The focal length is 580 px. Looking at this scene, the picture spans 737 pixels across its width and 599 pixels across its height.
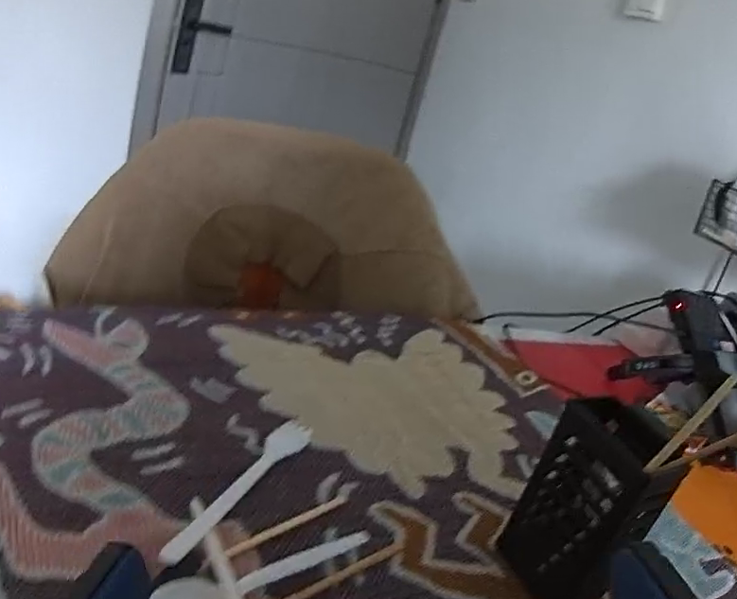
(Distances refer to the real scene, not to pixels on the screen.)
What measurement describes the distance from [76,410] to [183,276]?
1.255 feet

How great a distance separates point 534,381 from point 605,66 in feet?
2.90

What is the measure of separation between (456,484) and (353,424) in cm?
9.5

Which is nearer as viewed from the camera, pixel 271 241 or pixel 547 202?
pixel 271 241

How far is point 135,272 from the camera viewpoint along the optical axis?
2.316ft

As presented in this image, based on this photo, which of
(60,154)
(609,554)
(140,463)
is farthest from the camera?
(60,154)

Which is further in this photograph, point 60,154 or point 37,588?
point 60,154

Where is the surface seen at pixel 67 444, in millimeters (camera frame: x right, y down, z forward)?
(-203, 91, 346)

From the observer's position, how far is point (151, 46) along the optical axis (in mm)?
1447

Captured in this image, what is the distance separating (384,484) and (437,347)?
0.809ft

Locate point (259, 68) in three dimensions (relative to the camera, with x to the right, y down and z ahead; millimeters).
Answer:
(-316, -686, 1606)

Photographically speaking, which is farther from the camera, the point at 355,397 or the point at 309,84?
the point at 309,84

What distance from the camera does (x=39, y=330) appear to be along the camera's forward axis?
0.46 meters

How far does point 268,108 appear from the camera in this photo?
1.67m

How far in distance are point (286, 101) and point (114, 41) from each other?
549 millimetres

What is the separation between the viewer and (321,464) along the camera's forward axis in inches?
15.62

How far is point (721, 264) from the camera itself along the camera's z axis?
87.3cm

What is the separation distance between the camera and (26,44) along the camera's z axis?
1292 mm

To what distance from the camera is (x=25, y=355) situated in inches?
16.62

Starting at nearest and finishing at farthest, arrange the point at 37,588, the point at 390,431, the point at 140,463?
the point at 37,588 < the point at 140,463 < the point at 390,431

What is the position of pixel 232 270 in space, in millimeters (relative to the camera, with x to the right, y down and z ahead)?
(-180, -41, 761)

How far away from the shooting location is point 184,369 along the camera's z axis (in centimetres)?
46.4

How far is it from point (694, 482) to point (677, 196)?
651mm
